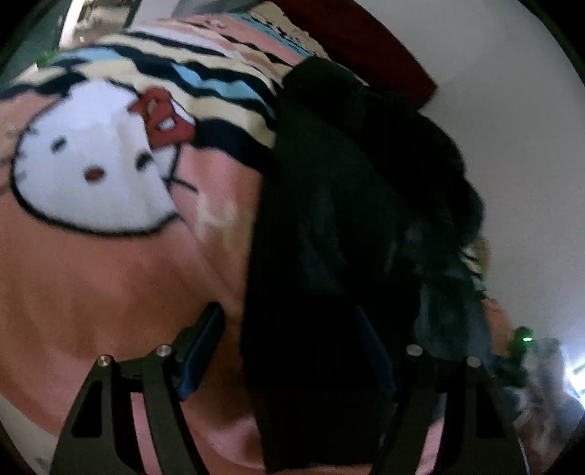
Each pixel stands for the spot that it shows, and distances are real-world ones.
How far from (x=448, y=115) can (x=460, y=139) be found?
0.303 metres

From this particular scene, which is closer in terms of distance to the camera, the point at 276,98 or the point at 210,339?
the point at 210,339

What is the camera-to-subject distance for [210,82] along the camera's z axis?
0.206 m

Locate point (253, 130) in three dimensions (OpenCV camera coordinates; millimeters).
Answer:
(-31, -98, 172)

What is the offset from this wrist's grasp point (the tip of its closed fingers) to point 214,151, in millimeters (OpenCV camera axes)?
(-50, -97, 2)

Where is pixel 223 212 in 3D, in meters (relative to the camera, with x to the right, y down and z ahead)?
(-0.037, -0.018, 0.119)

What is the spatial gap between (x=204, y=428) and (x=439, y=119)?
2.055 m

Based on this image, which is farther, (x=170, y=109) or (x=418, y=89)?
(x=418, y=89)

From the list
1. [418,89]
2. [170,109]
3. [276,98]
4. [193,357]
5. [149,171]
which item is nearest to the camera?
[193,357]

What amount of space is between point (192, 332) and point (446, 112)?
6.730 ft

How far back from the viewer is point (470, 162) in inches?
40.03

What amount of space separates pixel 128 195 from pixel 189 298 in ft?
0.209

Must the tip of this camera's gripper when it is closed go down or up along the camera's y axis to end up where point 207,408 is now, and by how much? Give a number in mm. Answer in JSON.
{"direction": "down", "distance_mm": 40}

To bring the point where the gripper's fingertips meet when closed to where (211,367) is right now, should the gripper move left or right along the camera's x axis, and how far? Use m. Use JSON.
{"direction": "left", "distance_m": 0.036}

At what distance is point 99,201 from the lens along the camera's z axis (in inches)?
3.29

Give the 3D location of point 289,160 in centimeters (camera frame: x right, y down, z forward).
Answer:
(-0.1, -6.5, 16.3)

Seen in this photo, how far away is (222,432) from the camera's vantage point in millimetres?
76

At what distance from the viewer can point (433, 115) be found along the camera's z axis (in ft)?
4.450

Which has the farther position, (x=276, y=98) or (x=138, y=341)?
(x=276, y=98)

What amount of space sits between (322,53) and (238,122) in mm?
1470

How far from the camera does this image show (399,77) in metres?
1.267

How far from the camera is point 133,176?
0.322ft

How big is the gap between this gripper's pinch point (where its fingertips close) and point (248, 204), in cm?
6.5

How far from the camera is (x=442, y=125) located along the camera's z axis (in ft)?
4.120

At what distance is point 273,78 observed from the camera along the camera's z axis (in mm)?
308

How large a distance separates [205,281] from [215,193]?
51 millimetres

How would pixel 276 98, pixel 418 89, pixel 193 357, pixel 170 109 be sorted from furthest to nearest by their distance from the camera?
pixel 418 89
pixel 276 98
pixel 170 109
pixel 193 357
